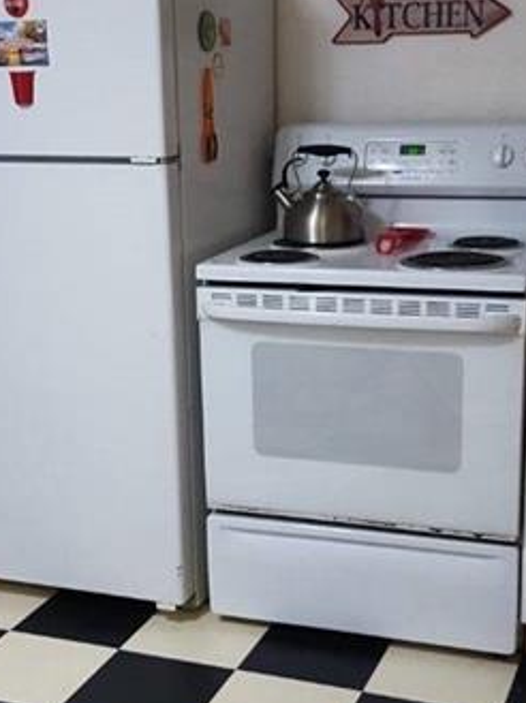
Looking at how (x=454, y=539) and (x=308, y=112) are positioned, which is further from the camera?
(x=308, y=112)

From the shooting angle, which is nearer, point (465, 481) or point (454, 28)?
point (465, 481)

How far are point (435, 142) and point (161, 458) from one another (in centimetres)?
105

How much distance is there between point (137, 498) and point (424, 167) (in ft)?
3.58

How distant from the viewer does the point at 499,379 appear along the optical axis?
2.49 m

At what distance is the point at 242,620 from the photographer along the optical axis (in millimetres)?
2851

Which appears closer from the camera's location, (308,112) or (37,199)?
(37,199)

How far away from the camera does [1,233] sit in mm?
2773

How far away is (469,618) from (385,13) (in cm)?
154

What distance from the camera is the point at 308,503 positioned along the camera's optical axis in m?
2.71

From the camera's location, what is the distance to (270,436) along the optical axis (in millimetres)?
2694

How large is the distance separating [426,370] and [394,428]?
150 mm

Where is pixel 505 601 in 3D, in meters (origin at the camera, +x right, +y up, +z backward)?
(0.53, -0.55, -2.57)

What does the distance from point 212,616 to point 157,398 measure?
57 cm

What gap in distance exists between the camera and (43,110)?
2.66 metres

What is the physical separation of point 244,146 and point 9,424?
0.91 metres

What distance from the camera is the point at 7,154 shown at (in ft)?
8.93

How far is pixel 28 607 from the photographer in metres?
2.96

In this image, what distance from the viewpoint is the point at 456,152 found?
2.98m

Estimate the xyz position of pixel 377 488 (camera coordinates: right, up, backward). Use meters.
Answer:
(0.25, -0.30, -2.63)

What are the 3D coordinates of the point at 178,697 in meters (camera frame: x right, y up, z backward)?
(-0.18, -0.75, -2.53)
